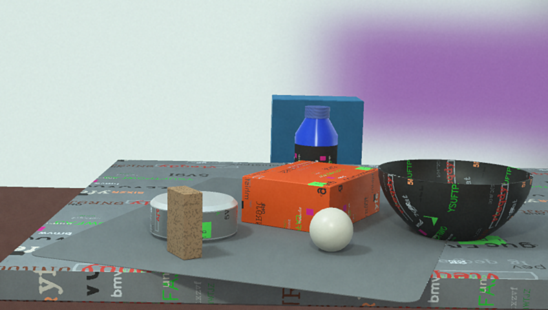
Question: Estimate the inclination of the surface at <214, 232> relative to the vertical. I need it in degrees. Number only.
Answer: 0

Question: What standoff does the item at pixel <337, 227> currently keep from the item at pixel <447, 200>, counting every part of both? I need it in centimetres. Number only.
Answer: 6.2

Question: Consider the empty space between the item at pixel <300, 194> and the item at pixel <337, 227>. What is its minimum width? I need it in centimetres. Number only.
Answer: 3.7

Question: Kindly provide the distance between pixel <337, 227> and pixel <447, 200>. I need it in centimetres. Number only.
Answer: 10.9

